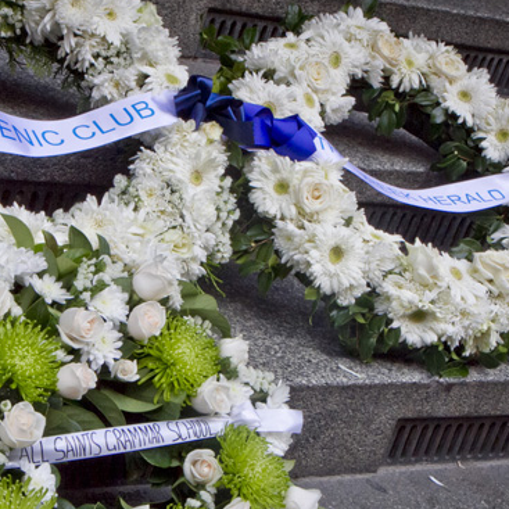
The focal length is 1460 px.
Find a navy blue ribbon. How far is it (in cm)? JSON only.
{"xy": [244, 121], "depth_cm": 152.0}
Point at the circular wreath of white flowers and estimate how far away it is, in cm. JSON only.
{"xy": [376, 261], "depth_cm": 148.8}
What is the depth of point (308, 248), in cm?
148.0
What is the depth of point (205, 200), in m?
1.460
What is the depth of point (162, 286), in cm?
130.1
